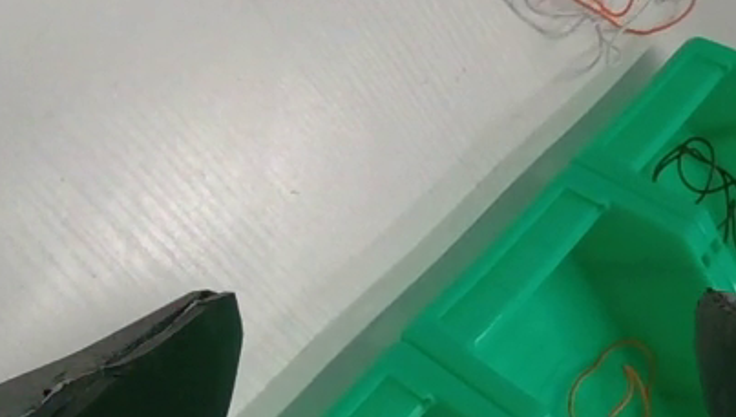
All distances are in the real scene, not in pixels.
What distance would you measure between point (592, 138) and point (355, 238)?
0.150 m

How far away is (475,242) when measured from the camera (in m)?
0.371

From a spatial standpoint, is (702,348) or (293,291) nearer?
(702,348)

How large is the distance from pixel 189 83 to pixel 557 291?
7.85 inches

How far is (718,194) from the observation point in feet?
1.471

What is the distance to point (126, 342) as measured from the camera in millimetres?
117

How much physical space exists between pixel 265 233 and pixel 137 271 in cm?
5.0

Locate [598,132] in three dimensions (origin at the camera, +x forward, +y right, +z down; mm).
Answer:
(412, 123, -40)

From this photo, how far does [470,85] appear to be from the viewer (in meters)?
0.376

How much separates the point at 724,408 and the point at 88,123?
9.50 inches

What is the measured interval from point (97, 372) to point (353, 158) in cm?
24.5

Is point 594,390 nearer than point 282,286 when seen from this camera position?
No

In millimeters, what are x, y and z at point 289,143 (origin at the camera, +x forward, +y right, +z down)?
(332, -31, -26)

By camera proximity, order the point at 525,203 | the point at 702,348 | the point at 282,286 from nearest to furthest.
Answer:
the point at 702,348 < the point at 282,286 < the point at 525,203

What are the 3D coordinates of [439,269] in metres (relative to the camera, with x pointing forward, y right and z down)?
(0.362, 0.033, 0.028)

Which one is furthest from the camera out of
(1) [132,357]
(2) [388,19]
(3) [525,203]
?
(3) [525,203]

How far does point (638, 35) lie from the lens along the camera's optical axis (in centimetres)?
43.4

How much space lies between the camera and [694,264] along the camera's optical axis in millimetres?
330

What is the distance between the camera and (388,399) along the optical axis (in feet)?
0.984

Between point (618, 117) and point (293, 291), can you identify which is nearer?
point (293, 291)

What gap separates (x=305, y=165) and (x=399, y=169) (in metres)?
0.044

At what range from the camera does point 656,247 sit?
13.43 inches

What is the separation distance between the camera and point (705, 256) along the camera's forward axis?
1.088 feet
